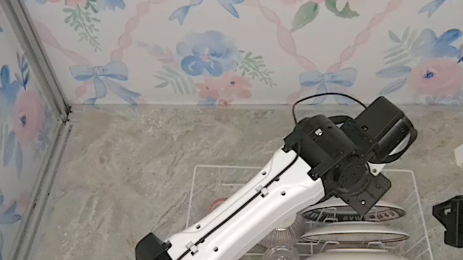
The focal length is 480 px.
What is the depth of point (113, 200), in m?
1.053
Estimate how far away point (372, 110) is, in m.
0.590
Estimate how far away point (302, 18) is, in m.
1.071
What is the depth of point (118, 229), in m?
1.007
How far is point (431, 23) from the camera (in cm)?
107.6
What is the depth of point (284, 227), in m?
0.929
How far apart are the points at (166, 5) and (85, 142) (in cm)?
38.7
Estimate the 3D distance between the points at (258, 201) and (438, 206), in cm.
34.5
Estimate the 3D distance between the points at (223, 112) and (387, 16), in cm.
45.8
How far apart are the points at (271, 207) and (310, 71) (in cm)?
73.3
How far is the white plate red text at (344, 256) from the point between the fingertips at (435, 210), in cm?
18.7
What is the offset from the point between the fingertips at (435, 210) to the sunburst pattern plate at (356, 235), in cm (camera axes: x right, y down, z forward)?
-8.4, 7.1, 20.0
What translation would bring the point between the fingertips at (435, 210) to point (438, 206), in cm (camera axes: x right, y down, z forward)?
0.0, -0.7, -1.4
